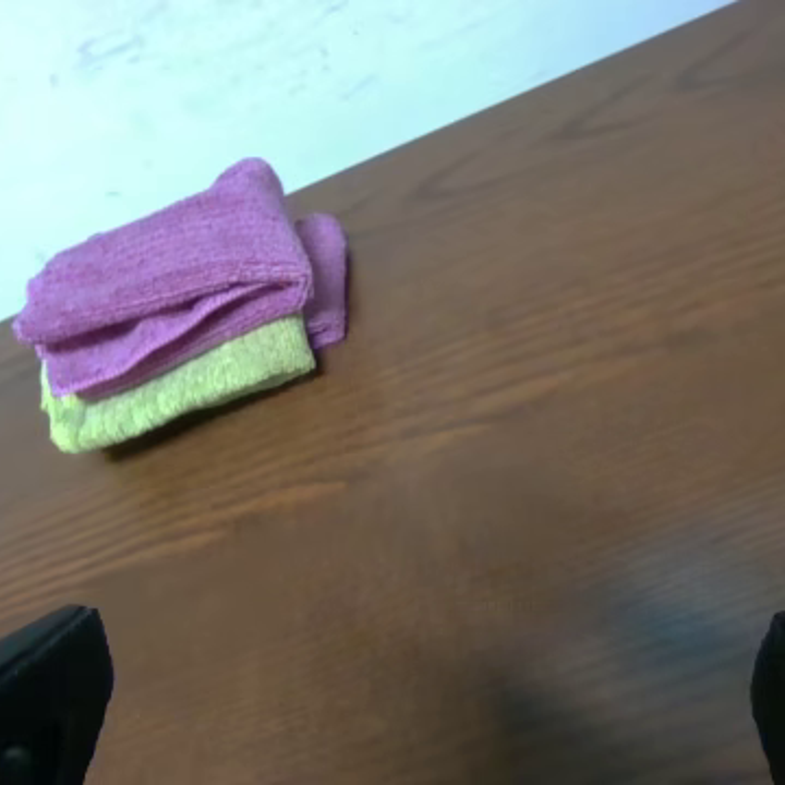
What's the straight-line gap from fingertip to the lime-green microfiber cloth at <256, 360>?
A. 11.8 inches B. 21.5 inches
A.
How far would my fingertips travel in a straight line to get to the purple cloth at <184, 280>?
A. 44.4 inches B. 22.9 inches C. 11.8 inches D. 6.1 inches
C.
